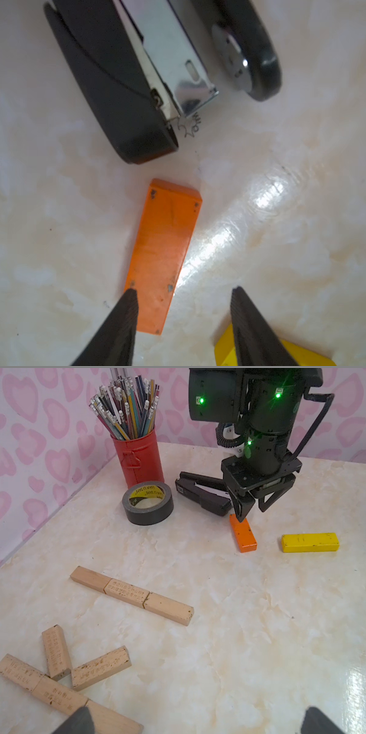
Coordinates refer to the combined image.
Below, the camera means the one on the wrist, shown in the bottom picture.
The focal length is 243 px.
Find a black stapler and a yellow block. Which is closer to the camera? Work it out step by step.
Black stapler: pixel (202, 491), depth: about 49.2 cm
Yellow block: pixel (309, 543), depth: about 41.2 cm
Comparison: 41.2 < 49.2
Closer to the camera: yellow block
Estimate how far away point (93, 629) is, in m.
0.373
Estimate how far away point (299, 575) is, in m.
0.396
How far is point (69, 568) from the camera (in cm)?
45.1
